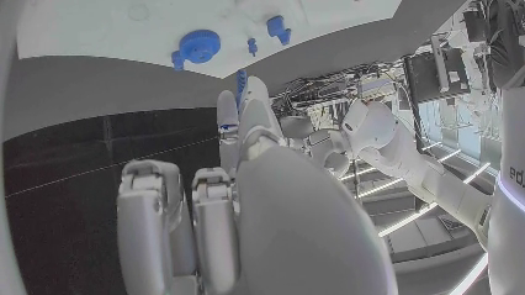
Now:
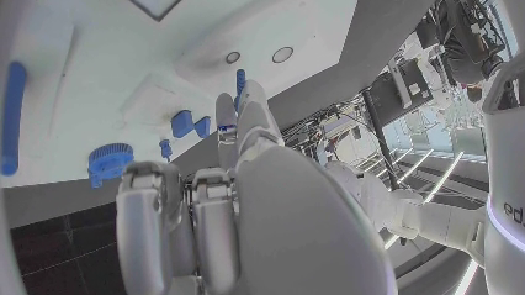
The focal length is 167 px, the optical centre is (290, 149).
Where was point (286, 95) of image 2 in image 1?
[346, 34]
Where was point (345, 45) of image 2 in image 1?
[401, 4]
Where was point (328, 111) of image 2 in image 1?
[370, 68]
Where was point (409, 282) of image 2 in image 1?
[411, 270]
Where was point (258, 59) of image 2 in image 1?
out of view
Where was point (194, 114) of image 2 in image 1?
[285, 22]
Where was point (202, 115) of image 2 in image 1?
[288, 26]
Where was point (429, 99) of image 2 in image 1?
[466, 92]
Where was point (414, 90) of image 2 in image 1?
[453, 78]
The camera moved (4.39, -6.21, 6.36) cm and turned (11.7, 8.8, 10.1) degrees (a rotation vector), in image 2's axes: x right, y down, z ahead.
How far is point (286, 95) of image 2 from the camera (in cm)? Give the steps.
Match in image 1: (346, 34)
Lens distortion: too large to triangulate
Estimated depth ~ 28.9 cm
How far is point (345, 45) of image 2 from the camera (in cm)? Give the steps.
Match in image 1: (401, 4)
Lens distortion: too large to triangulate
Estimated depth ~ 20.5 cm
